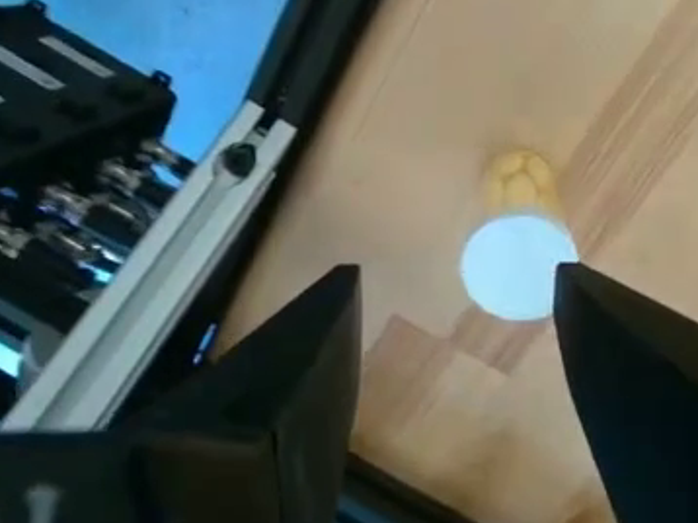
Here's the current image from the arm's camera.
Q1. Is the small bottle at 517,258 positioned to the left or right of the gripper in this frame?
A1. Right.

Q2. How far ahead of the fingertips is the small bottle at 517,258, measured along the gripper's pointing direction?
A2. 0.029 m.

